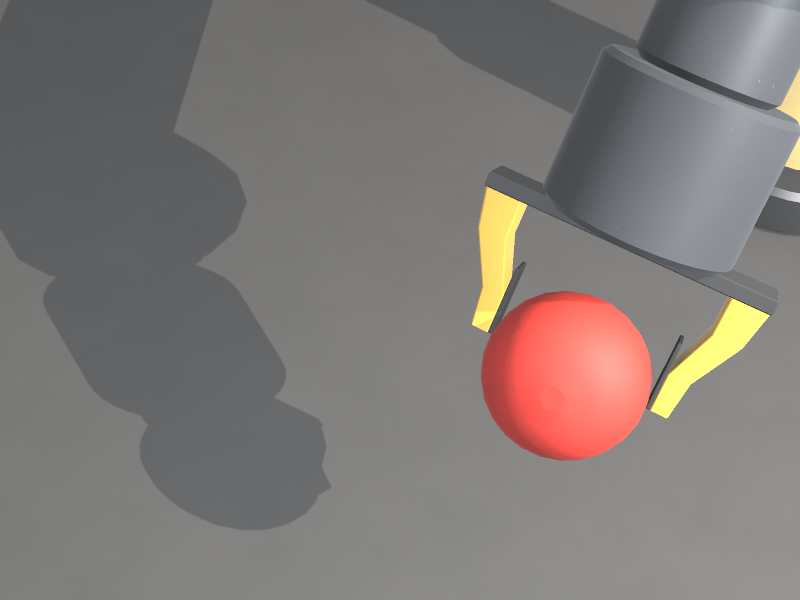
### Guess how far point (627, 371) is from the lens. (Unit: cm) Format: JSON
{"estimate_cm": 43}

### What is the depth value of point (594, 340)? (Unit: cm) Format: JSON
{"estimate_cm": 43}

### How distant is point (627, 371) from point (462, 311)? (Unit: cm) Format: JSON
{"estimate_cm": 27}

